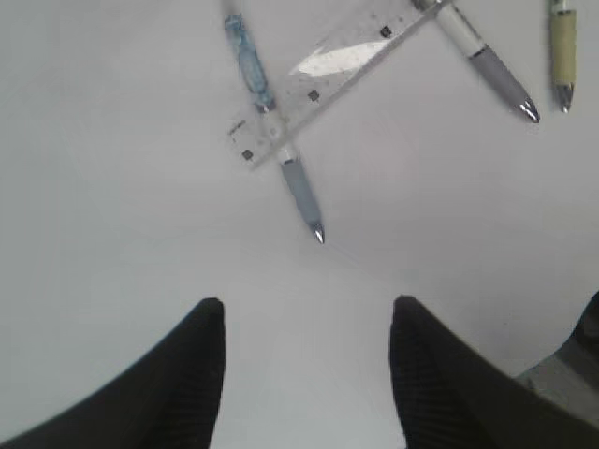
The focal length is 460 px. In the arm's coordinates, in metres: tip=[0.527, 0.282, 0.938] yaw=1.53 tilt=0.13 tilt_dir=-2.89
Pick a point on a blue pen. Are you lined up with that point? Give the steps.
Blue pen: pixel (301, 186)
Going straight down, the gripper lands at: (315, 198)
Offset right in the image ≈ -0.008 m
Offset up in the image ≈ 0.008 m
Image right, in the arm's axes = (cos(yaw), sin(yaw)) = (cos(1.53), sin(1.53)) = (0.041, 0.999)
Image up, in the arm's axes = (-sin(yaw), cos(yaw)) = (-0.999, 0.041)
Move = offset right × image right + offset up × image up = -0.008 × (0.041, 0.999) + 0.008 × (-0.999, 0.041) = (-0.008, -0.008) m
Goal = tip + move = (0.527, 0.282) + (-0.008, -0.008) = (0.519, 0.274) m
Distance to move = √((-0.008)² + (-0.008)²) = 0.011 m
Lined up (within 0.02 m)? 0.011 < 0.02, so yes
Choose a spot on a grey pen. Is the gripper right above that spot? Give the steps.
Grey pen: pixel (487, 64)
Going straight down, the gripper lands at: (315, 198)
Offset right in the image ≈ 0.093 m
Offset up in the image ≈ 0.077 m
Image right, in the arm's axes = (cos(yaw), sin(yaw)) = (cos(1.53), sin(1.53)) = (0.041, 0.999)
Image up, in the arm's axes = (-sin(yaw), cos(yaw)) = (-0.999, 0.041)
Move = offset right × image right + offset up × image up = 0.093 × (0.041, 0.999) + 0.077 × (-0.999, 0.041) = (-0.073, 0.096) m
Goal = tip + move = (0.527, 0.282) + (-0.073, 0.096) = (0.454, 0.378) m
Distance to move = √((-0.073)² + 0.096²) = 0.121 m
Lined up (within 0.02 m)? 0.121 ≥ 0.02, so no
